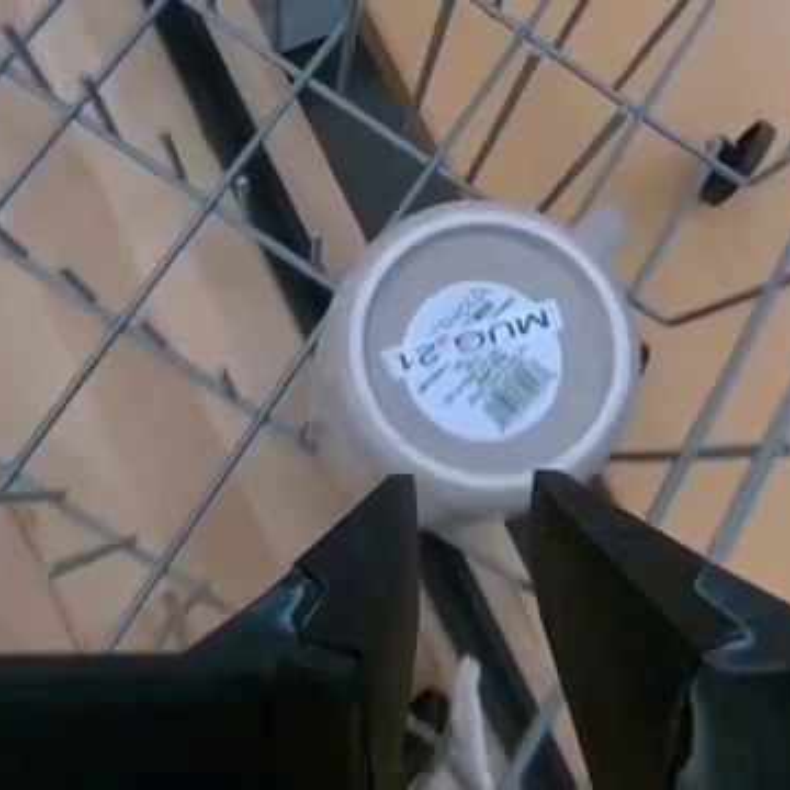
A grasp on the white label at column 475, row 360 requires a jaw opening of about 44 millimetres.
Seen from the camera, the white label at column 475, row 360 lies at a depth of 192 millimetres.
